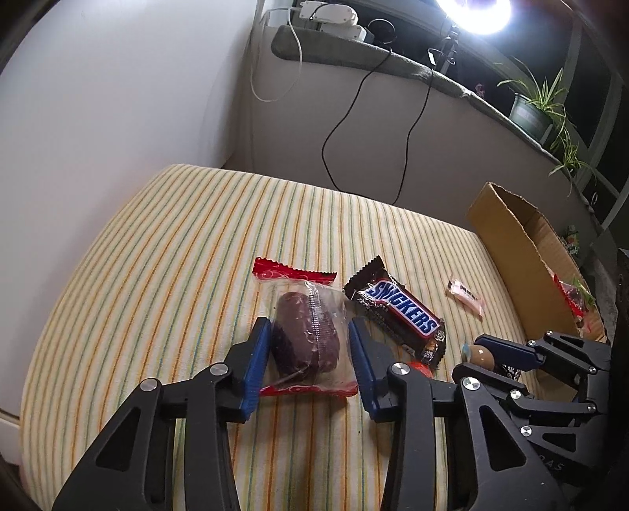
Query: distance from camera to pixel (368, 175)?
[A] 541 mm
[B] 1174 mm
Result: [A] 541 mm
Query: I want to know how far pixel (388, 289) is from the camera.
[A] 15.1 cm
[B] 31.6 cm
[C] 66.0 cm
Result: [A] 15.1 cm
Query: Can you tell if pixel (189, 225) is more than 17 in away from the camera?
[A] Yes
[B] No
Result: [B] No
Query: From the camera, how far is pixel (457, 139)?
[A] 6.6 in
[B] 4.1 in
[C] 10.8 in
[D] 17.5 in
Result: [D] 17.5 in
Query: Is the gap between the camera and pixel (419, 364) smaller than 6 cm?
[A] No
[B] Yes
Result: [A] No
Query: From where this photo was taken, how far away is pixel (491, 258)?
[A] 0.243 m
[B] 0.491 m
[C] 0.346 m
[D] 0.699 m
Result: [A] 0.243 m
